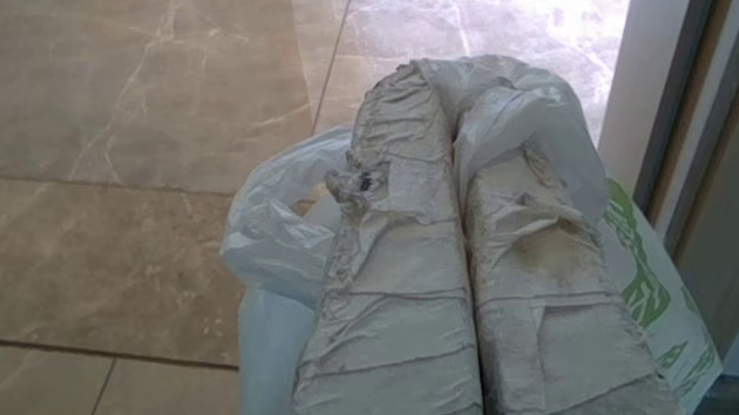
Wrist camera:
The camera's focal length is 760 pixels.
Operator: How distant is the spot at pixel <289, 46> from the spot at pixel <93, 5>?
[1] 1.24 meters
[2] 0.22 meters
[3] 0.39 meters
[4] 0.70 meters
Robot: [3]
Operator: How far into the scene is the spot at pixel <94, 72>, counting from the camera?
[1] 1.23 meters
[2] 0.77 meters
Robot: [1]
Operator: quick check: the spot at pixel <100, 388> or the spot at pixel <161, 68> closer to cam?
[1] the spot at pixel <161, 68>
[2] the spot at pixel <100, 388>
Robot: [2]
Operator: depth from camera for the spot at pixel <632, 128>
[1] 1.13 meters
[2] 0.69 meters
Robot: [2]
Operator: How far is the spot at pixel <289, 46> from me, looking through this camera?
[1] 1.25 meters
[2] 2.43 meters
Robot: [1]
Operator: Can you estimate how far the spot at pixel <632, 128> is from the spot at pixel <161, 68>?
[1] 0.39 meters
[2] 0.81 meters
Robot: [2]
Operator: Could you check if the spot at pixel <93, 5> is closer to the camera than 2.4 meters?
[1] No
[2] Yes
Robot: [2]
